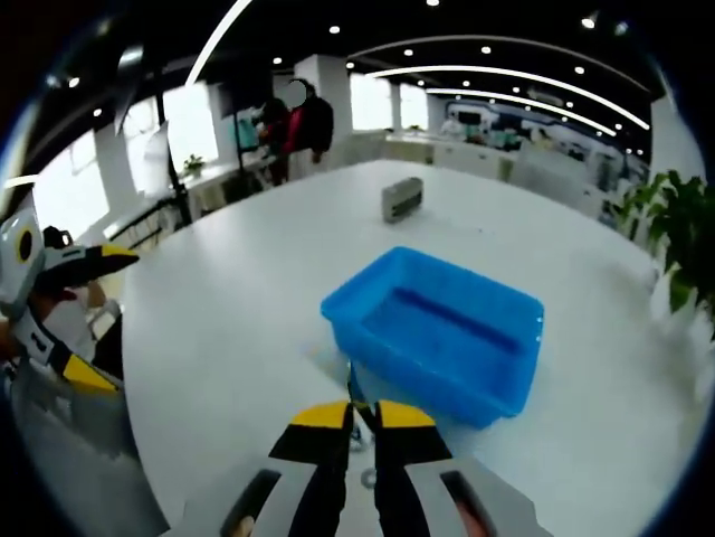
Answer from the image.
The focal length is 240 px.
Could you check if pixel (429, 160) is closer to the camera than 500 cm?
Options: No | Yes
Yes
Range to pixel (296, 375)?
Options: 70.8 cm | 37.6 cm | 20.0 cm | 10.6 cm
20.0 cm
What's the camera's distance to pixel (276, 388)?
Options: 13.4 cm | 18.9 cm | 9.6 cm
18.9 cm
So how far away from us is pixel (301, 303) in this picture?
Options: 27.6 cm | 60.1 cm | 131.0 cm | 12.7 cm
27.6 cm
